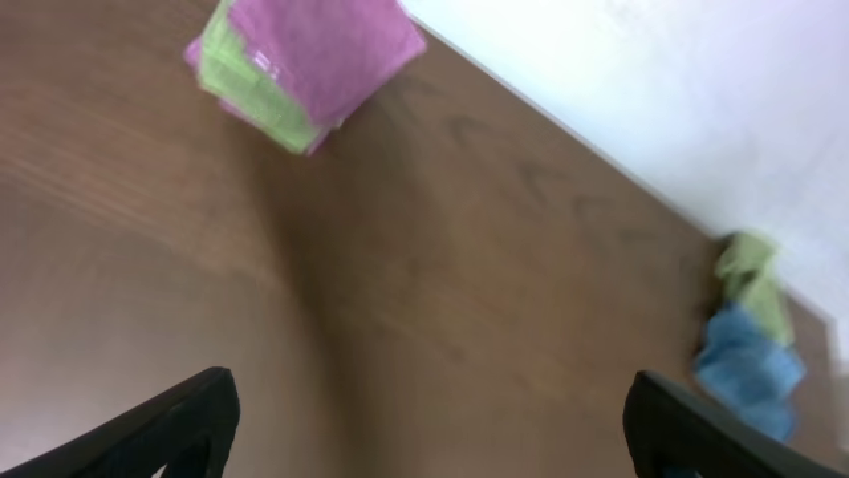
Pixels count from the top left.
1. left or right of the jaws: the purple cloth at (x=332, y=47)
Left.
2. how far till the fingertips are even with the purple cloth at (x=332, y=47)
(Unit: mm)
313mm.
